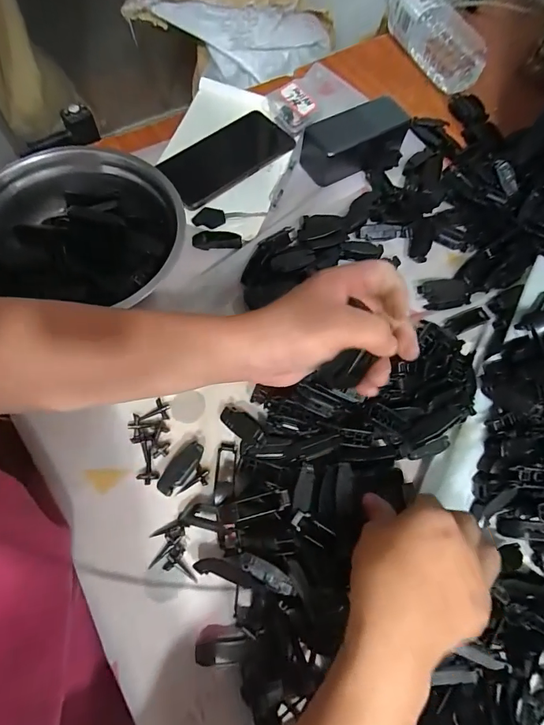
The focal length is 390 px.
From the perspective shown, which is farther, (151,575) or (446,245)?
(446,245)

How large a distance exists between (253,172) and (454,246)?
0.252 meters

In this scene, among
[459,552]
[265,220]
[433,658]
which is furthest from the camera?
[265,220]

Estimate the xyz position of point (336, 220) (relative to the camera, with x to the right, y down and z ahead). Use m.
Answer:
(0.073, -0.162, 0.440)

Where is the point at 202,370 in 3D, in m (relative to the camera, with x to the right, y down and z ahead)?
(-0.046, 0.005, 0.254)

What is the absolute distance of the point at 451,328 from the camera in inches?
15.84

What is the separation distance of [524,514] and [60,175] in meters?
0.547

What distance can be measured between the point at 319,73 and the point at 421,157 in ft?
0.592

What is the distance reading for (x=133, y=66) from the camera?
1.127 m

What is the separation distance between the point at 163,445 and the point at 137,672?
164 mm

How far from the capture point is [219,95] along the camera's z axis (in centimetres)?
50.2

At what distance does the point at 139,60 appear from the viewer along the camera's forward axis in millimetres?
1101

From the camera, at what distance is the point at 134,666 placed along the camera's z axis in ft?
0.918

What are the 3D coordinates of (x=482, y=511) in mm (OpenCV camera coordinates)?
(180, 127, 332)

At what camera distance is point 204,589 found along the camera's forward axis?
0.310 metres

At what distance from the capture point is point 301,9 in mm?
896

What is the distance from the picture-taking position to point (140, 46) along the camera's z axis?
104.2cm

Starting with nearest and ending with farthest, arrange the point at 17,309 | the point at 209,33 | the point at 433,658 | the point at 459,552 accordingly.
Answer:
the point at 433,658
the point at 459,552
the point at 17,309
the point at 209,33

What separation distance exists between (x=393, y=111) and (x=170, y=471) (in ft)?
1.542

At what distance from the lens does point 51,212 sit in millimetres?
413

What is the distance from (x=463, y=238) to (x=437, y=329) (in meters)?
0.140

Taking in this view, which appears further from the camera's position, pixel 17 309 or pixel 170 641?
pixel 170 641

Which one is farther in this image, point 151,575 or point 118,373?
point 151,575
